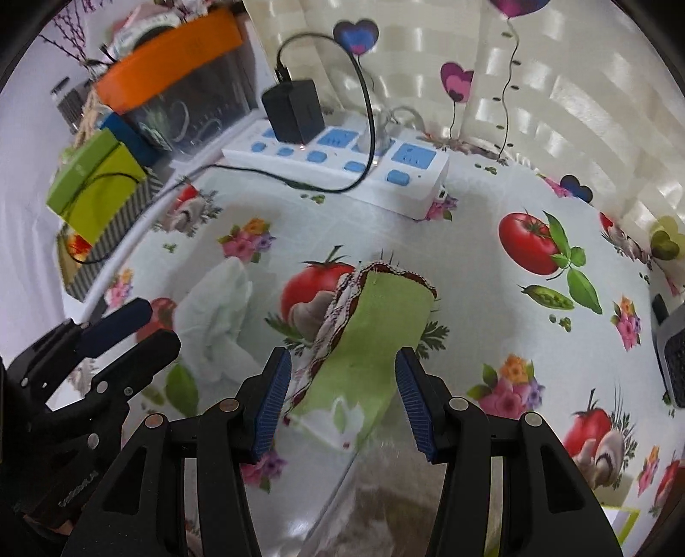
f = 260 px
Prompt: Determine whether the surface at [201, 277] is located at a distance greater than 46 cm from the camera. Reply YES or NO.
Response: NO

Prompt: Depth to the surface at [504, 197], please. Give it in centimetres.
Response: 17.7 cm

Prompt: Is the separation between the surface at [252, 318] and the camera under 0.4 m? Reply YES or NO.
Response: YES

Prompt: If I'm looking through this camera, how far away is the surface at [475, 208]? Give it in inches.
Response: 6.9 in

